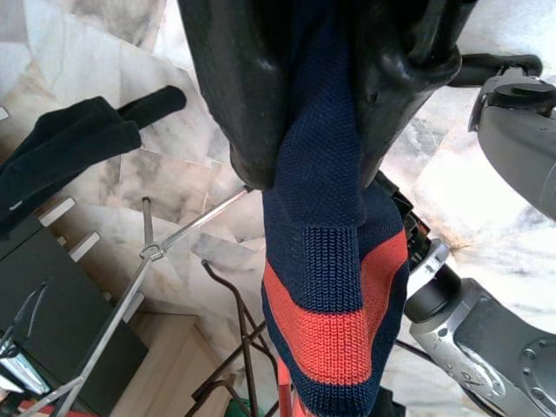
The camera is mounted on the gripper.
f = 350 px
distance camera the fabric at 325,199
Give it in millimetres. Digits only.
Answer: 62
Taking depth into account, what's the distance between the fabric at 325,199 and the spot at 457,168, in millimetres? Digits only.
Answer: 900
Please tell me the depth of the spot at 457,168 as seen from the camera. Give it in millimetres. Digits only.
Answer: 843
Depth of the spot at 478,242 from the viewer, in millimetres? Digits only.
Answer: 963
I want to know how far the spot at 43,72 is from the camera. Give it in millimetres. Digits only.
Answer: 990
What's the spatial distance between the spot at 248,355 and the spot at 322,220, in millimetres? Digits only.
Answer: 1100
